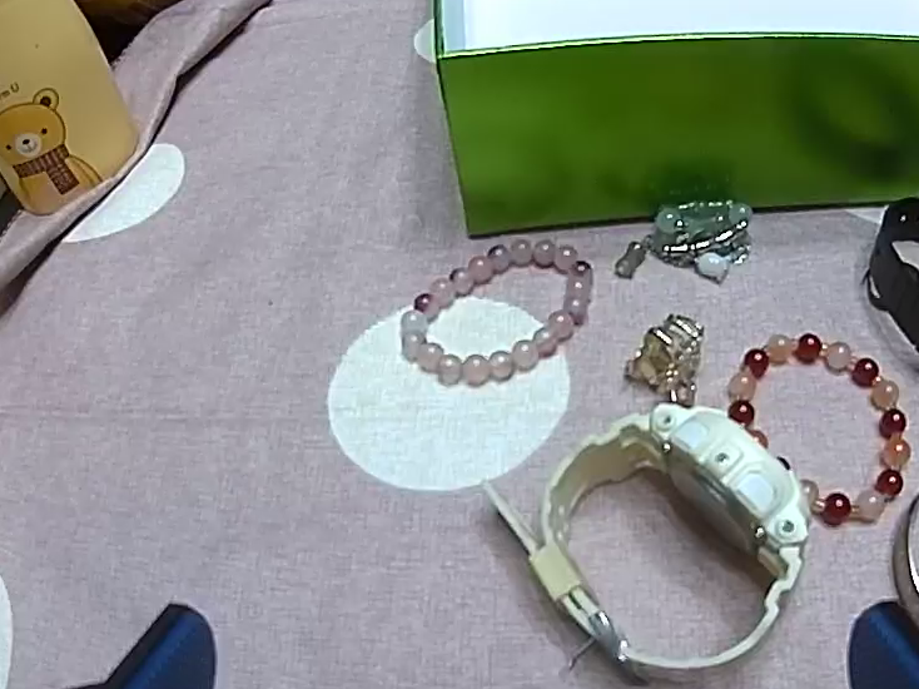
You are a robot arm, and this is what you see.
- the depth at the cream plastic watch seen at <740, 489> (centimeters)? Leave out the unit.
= 15.9
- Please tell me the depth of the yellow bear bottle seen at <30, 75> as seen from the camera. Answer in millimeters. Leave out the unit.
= 249
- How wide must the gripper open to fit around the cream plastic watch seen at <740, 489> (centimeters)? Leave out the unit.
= 6.3
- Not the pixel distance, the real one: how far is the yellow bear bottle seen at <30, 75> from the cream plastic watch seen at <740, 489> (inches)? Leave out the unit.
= 12.0
